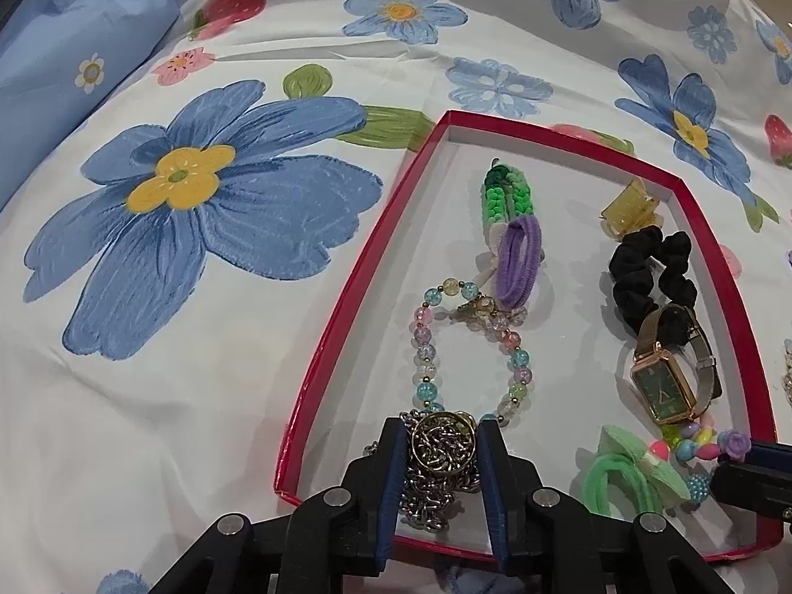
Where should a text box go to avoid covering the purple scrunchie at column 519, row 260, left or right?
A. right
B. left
B
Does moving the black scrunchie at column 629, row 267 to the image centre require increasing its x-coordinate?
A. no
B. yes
A
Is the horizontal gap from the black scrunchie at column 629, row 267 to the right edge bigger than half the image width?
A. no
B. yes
A
